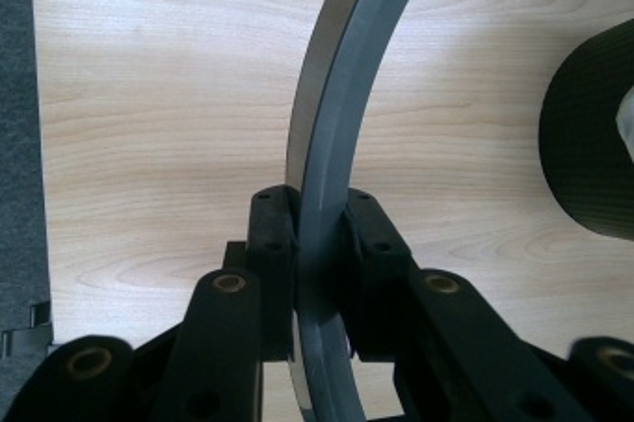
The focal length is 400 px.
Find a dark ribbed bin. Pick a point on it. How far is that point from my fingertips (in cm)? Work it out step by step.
Where the fingertips would meet: at (304, 226), depth ≈ 11.4 cm
Dark ribbed bin: at (594, 181), depth ≈ 31.9 cm
Forward = object depth - fingertip depth = 31.9 - 11.4 = 20.5 cm
Right of the fingertips ≈ 24.9 cm
Down from the fingertips ≈ -2.3 cm
Straight-line distance = sqrt(forward^2 + right^2 + down^2) = sqrt(20.5^2 + 24.9^2 + (-2.3)^2) = 32.3 cm
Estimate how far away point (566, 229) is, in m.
0.373
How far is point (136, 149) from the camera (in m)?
0.300
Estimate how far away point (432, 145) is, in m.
0.343
